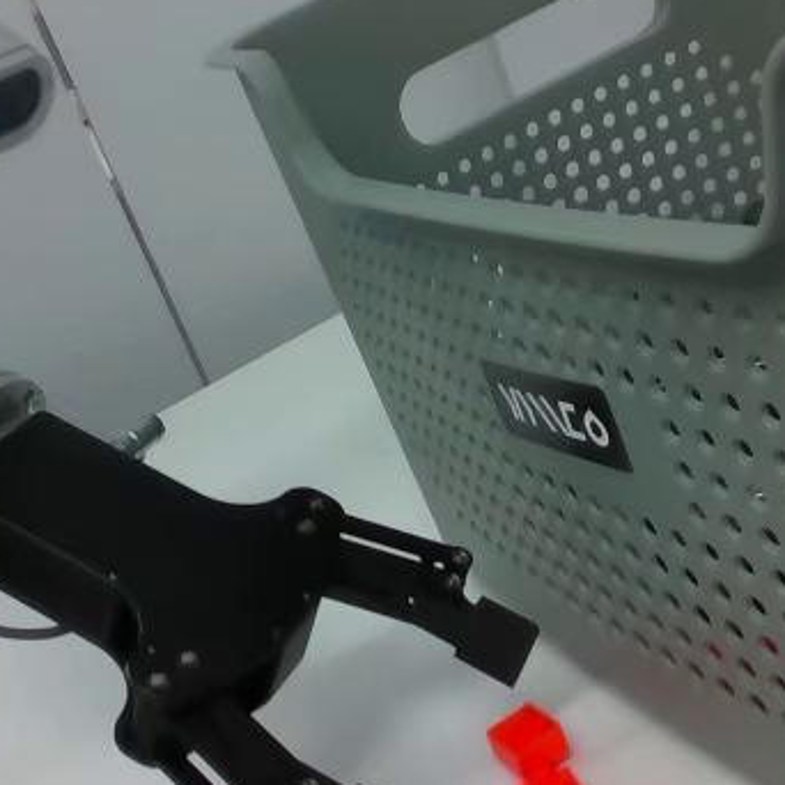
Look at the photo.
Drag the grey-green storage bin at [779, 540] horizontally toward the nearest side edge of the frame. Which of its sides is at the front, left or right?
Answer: right
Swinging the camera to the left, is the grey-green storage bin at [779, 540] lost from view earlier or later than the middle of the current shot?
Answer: earlier
